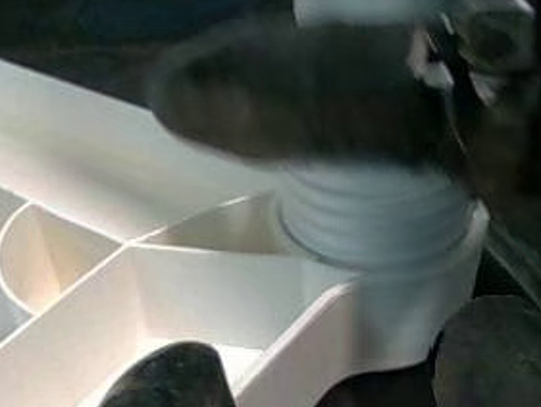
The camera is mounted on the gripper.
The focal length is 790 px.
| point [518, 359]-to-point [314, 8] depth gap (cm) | 7 |
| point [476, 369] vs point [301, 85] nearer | point [476, 369] |
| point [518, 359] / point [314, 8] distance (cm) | 9 |
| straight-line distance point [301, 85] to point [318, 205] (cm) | 3 |
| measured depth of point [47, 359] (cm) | 17 |
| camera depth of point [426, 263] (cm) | 17 |
